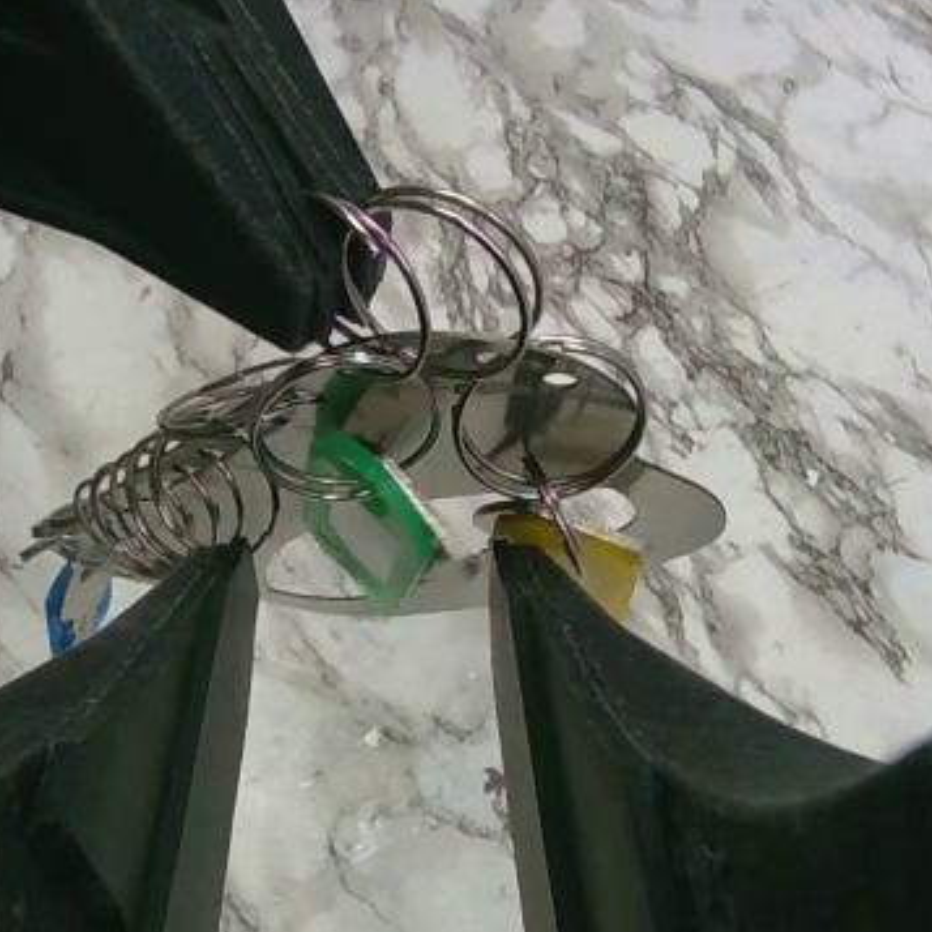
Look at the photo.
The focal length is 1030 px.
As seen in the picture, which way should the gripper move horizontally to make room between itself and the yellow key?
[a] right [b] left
b
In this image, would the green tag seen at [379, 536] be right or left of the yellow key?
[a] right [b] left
b
